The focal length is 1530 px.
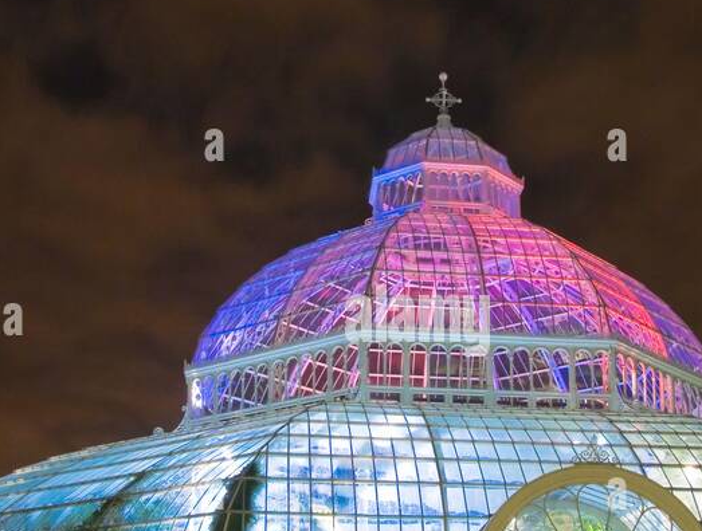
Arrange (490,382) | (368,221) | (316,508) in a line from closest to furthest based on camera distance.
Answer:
(316,508) → (490,382) → (368,221)

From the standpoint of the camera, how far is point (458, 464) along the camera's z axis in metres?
36.7

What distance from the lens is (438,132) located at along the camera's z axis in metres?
53.3

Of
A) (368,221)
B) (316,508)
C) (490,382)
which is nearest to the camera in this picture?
(316,508)

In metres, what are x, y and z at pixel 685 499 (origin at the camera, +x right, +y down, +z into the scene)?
(8.06, 5.63, 36.20)

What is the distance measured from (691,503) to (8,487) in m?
20.2

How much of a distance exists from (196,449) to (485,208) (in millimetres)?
16658

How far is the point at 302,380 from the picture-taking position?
4348 centimetres

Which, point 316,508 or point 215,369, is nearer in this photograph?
point 316,508

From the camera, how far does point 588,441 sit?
38.4m

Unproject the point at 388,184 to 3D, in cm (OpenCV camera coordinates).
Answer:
(132, -280, 5334)

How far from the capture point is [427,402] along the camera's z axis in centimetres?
4169

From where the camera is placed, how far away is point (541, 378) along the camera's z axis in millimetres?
42999

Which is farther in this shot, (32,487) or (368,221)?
(368,221)

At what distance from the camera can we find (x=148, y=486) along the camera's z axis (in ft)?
124

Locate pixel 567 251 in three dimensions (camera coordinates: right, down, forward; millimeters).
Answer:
(6798, -442, 47927)

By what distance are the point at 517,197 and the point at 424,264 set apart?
9.83 m

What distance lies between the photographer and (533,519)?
3253cm

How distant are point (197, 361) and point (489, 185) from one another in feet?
40.0

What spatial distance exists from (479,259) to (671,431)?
8.71 m

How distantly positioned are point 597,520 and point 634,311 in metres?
14.8

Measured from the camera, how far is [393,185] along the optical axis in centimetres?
5323
